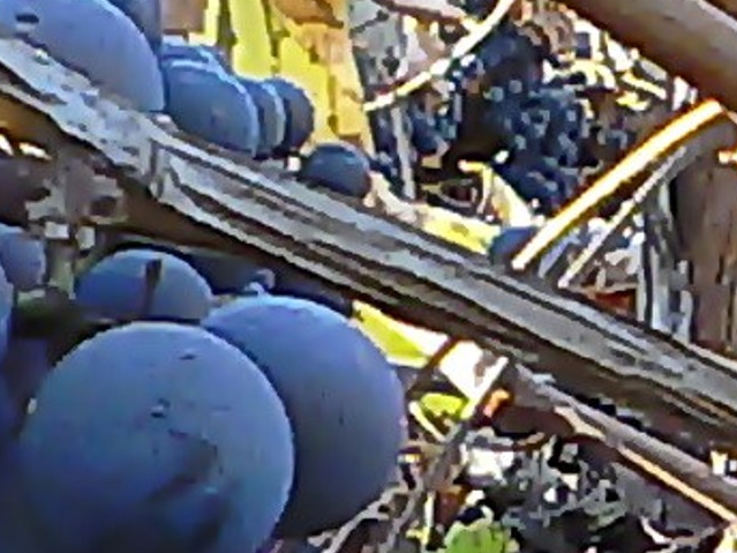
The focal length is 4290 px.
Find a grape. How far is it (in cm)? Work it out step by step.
Location: (156, 456)
Opposite edges: (14, 446), (294, 465)
Size in pixels = sqrt((294 - 14)^2 + (465 - 446)^2) = 281 px
True size: about 1.6 cm
Distance = focal length * true size / size in pixels = 4290 * 1.6 / 281 = 24.4 cm
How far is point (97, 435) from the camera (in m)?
0.25
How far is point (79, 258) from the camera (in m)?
0.26
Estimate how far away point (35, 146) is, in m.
0.26
